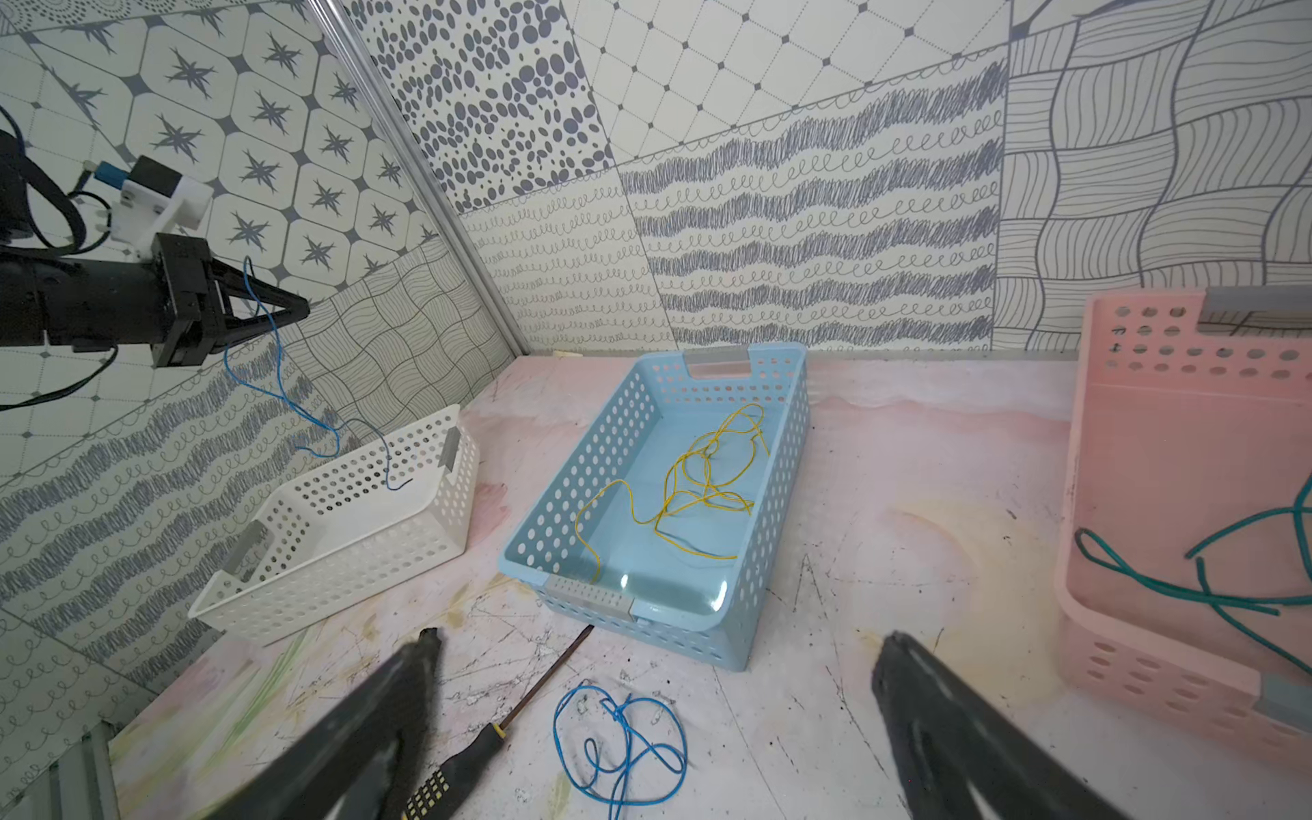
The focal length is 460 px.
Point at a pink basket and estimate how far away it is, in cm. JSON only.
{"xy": [1191, 431], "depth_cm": 34.2}
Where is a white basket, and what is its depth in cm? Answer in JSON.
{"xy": [321, 510], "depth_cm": 68.4}
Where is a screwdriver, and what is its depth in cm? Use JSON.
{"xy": [458, 770], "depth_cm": 32.9}
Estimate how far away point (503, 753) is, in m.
0.349
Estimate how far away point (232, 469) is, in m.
0.620
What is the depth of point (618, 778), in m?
0.303
